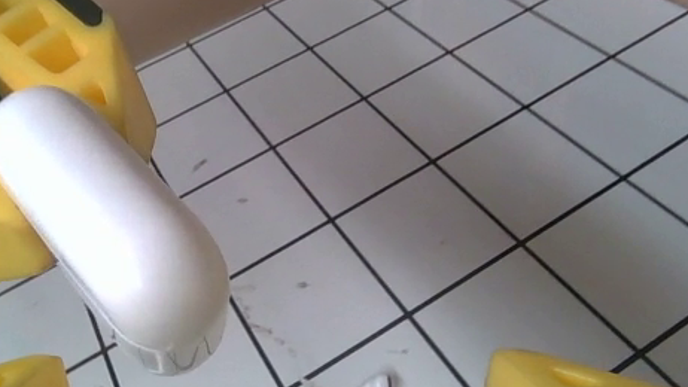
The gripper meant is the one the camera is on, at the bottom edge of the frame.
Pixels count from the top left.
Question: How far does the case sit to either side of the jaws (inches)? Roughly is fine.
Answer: 1 inch left

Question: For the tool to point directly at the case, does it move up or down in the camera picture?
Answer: up

